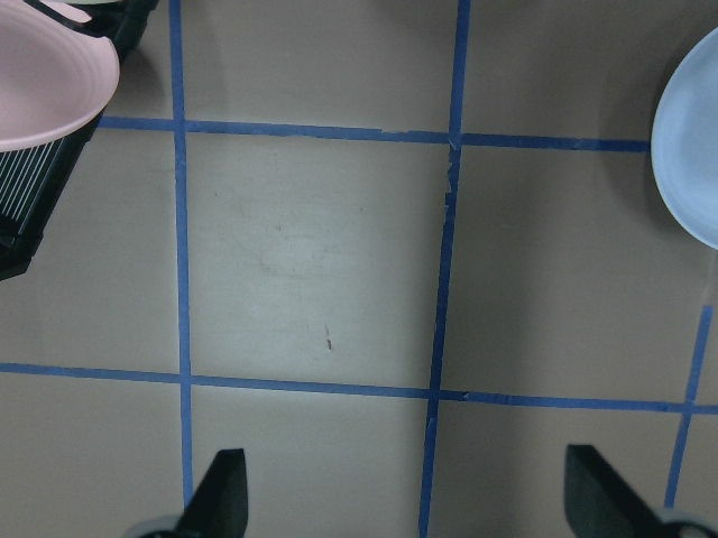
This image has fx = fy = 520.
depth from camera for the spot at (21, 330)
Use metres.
0.504

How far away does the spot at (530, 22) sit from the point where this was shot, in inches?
16.8

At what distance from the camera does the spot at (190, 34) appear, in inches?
17.2

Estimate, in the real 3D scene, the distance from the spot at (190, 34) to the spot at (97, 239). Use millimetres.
202

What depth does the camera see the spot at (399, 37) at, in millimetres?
432

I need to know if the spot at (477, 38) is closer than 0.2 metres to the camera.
no

